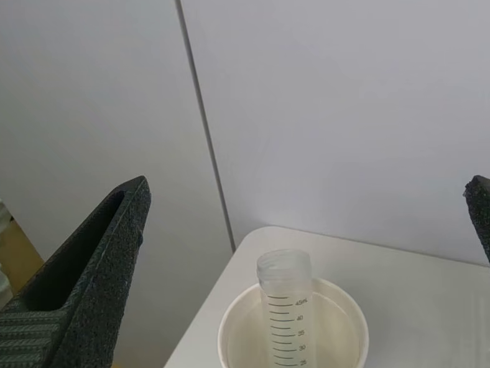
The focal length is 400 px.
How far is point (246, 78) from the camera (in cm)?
30.8
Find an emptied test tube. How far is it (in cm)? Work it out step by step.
Location: (288, 363)
Edge pixels: (264, 329), (313, 323)
Span in pixels = sqrt((313 - 264)**2 + (329 - 323)**2) = 49 px
True span ~ 2.9 cm
Depth = focal length * true span / span in pixels = 400 * 2.9 / 49 = 23.7 cm
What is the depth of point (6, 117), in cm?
47.1
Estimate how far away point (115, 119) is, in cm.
39.8
